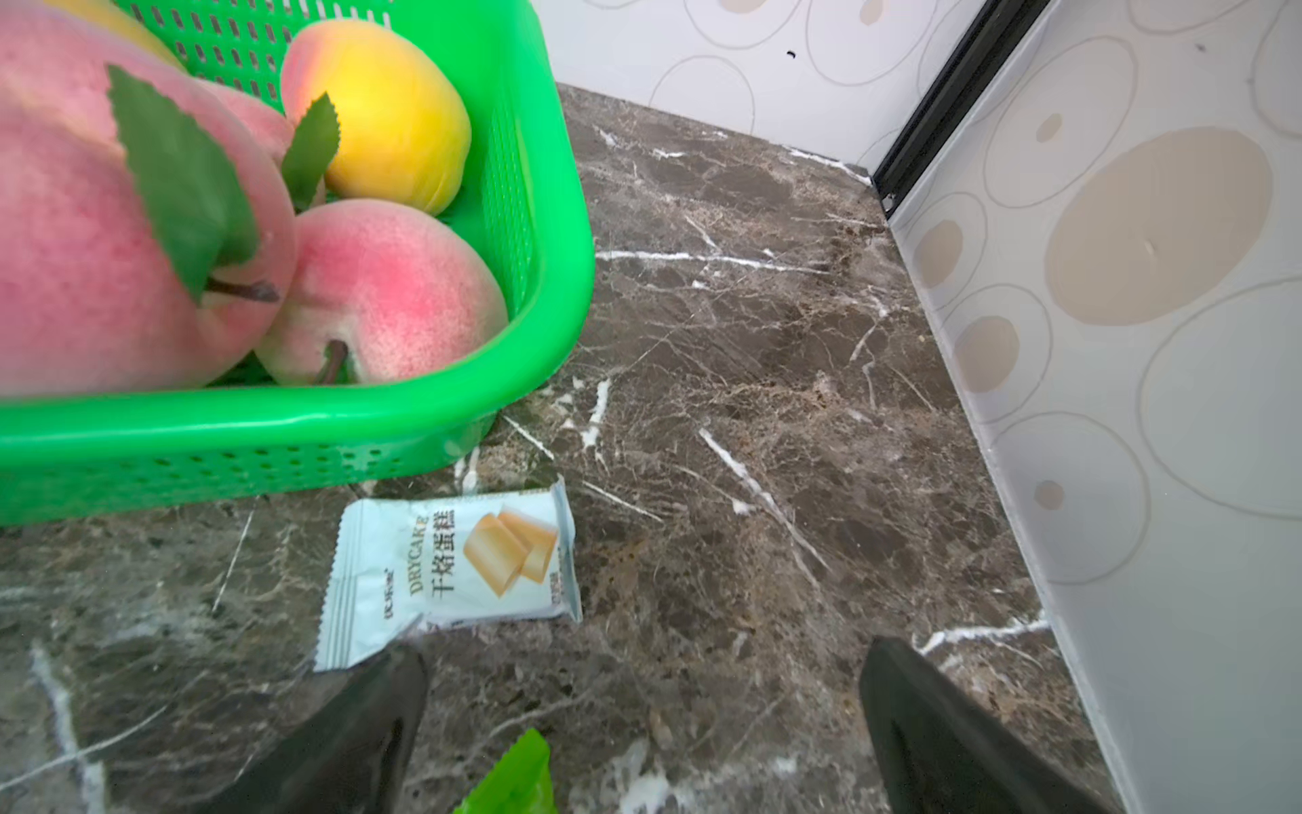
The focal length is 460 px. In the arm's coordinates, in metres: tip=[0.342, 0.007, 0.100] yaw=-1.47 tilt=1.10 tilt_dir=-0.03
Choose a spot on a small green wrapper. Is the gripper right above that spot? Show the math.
Small green wrapper: at (507, 783)
Spot straight below the gripper: (593, 702)
Error right in the picture ≈ -0.026 m
Error up in the picture ≈ -0.021 m
Picture right, in the arm's axes = (cos(yaw), sin(yaw)) = (cos(-1.47), sin(-1.47)) = (0.101, -0.995)
Picture up, in the arm's axes = (-sin(yaw), cos(yaw)) = (0.995, 0.101)
Move = error right × picture right + error up × picture up = -0.026 × (0.101, -0.995) + (-0.021) × (0.995, 0.101) = (-0.024, 0.024) m
Goal = tip + move = (0.342, 0.007) + (-0.024, 0.024) = (0.318, 0.031) m
Length of the move = √((-0.024)² + 0.024²) = 0.034 m
Lined up (within 0.02 m)? 0.034 ≥ 0.02, so no
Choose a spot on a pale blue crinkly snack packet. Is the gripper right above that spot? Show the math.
Pale blue crinkly snack packet: at (451, 564)
Spot straight below the gripper: (593, 702)
Error right in the picture ≈ -0.057 m
Error up in the picture ≈ 0.037 m
Picture right, in the arm's axes = (cos(yaw), sin(yaw)) = (cos(-1.47), sin(-1.47)) = (0.101, -0.995)
Picture up, in the arm's axes = (-sin(yaw), cos(yaw)) = (0.995, 0.101)
Move = error right × picture right + error up × picture up = -0.057 × (0.101, -0.995) + 0.037 × (0.995, 0.101) = (0.031, 0.060) m
Goal = tip + move = (0.342, 0.007) + (0.031, 0.060) = (0.373, 0.067) m
Length of the move = √(0.031² + 0.060²) = 0.068 m
Lined up (within 0.02 m)? 0.068 ≥ 0.02, so no
